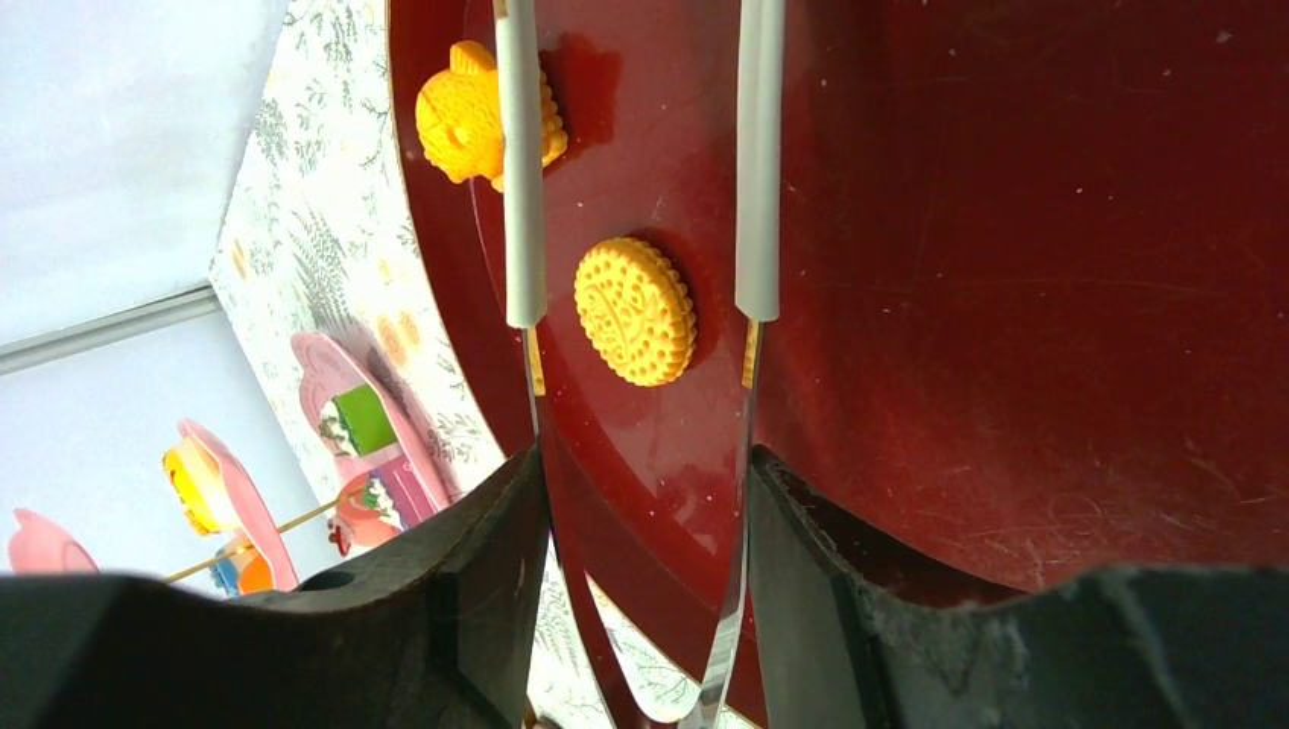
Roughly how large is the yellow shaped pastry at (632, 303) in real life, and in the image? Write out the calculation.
Physical size ≈ 4.7 cm
Edges: (599, 243), (674, 379)
Apparent size = √((674 - 599)² + (379 - 243)²) = 155 px
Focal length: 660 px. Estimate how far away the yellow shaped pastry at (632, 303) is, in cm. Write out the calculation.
Depth = focal length · physical size / apparent size = 660 · 4.7 / 155 = 20.0 cm
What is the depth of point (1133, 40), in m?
0.102
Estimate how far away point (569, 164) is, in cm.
21.4
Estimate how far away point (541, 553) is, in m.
0.129
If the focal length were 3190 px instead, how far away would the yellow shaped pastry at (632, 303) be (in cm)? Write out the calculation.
Depth = focal length · physical size / apparent size = 3190 · 4.7 / 155 = 96.7 cm
